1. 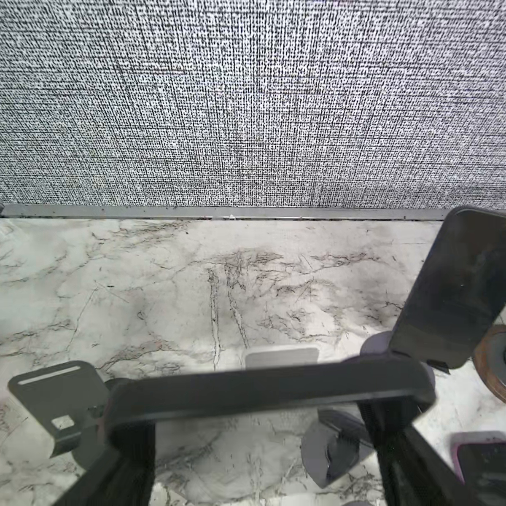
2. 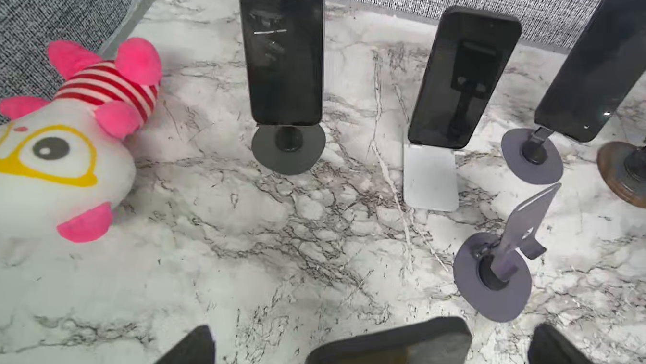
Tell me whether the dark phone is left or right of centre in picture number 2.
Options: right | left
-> right
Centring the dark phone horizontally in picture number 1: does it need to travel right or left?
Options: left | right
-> left
